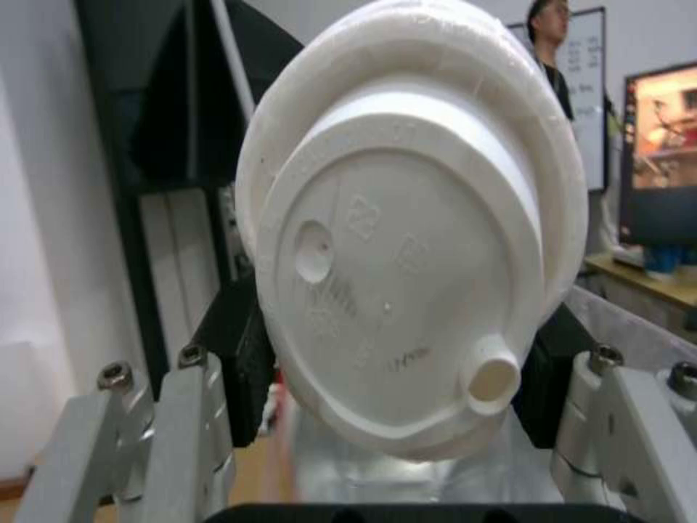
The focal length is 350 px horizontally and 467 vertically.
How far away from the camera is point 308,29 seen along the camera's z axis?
7.612ft

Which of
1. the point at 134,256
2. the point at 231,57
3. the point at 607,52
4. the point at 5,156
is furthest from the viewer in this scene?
the point at 607,52

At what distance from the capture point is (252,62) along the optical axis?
1.079 metres

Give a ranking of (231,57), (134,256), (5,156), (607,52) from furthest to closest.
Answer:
(607,52) > (231,57) > (134,256) > (5,156)

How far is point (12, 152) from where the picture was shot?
64.1cm

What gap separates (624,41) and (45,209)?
2.999 m

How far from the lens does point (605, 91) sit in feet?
7.542

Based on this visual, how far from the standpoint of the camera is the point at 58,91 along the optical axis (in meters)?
0.744

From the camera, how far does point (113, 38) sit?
0.669m

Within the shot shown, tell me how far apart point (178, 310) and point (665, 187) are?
140.7 cm

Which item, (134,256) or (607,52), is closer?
(134,256)

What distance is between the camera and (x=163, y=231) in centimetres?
96.6

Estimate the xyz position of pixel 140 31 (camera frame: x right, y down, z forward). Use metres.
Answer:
(-0.438, -0.364, 0.727)

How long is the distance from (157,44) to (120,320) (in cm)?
49.6

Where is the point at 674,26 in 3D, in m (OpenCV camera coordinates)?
(2.040, -1.124, 2.208)

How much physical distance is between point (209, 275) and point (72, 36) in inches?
24.12

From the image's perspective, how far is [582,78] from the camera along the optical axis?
7.527 ft

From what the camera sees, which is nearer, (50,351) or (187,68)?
(50,351)

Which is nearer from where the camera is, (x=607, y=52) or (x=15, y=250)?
(x=15, y=250)

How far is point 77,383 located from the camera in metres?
0.722

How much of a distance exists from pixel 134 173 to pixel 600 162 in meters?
2.787

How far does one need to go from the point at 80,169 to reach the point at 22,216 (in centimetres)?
15.5

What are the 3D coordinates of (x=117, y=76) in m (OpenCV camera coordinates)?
(-0.456, -0.276, 0.683)
